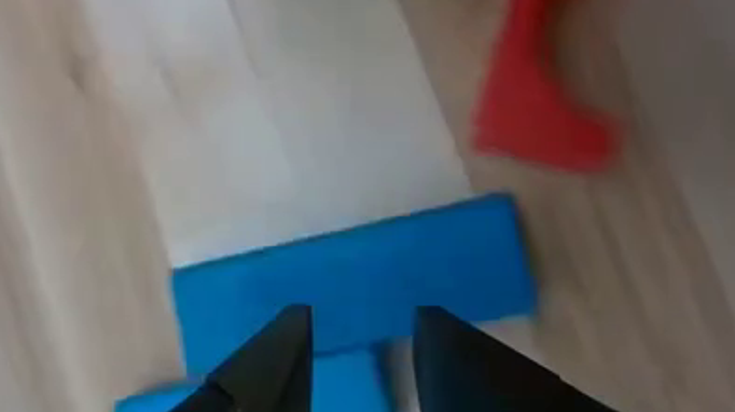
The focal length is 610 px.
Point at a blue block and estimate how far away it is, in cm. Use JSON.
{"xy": [437, 258], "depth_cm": 14.6}
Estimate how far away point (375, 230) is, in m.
0.150
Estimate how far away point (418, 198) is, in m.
0.161
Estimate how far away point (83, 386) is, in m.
0.184
